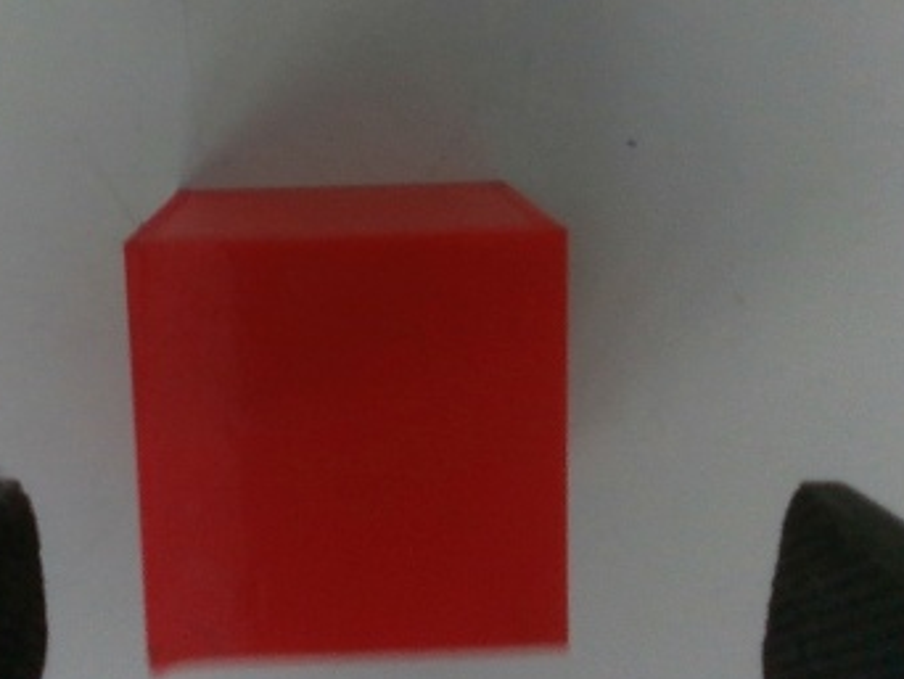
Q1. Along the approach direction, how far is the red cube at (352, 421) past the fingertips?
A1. I'd say 1.6 cm.

